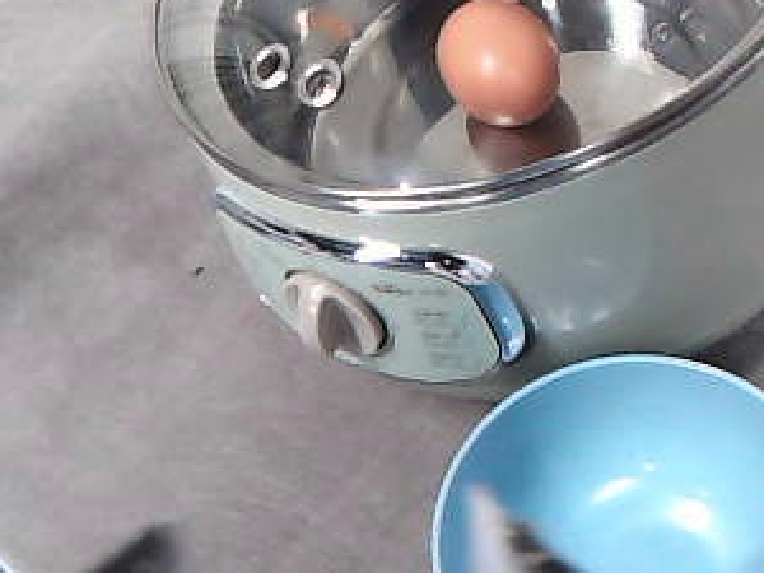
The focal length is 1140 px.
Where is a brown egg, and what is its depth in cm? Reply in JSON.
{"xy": [497, 47], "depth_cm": 42.4}
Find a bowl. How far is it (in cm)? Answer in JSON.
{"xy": [655, 469], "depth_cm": 38.7}
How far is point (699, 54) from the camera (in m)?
0.459
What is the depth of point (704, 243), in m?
0.354
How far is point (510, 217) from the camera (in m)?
0.329
